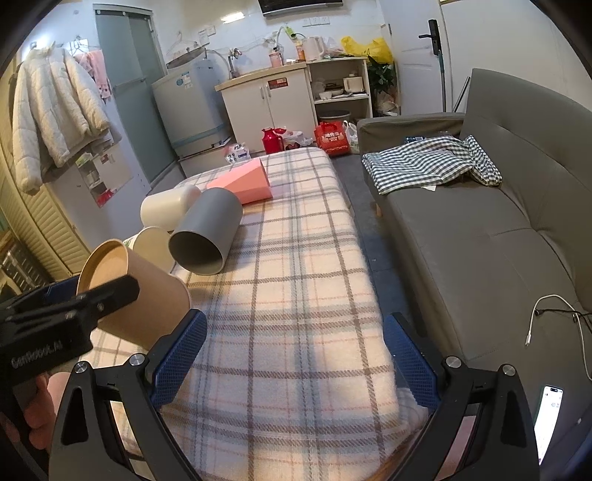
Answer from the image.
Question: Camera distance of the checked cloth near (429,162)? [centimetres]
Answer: Roughly 68.0 centimetres from the viewpoint.

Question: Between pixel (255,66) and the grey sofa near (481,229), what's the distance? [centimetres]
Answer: Estimated: 218.7 centimetres.

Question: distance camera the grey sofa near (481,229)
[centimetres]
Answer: Close to 47.3 centimetres.

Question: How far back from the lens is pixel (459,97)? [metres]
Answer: Depth: 0.737 metres.

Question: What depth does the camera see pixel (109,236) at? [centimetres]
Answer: Around 101.4 centimetres.

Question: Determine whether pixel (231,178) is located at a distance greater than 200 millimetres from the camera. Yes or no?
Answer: Yes.

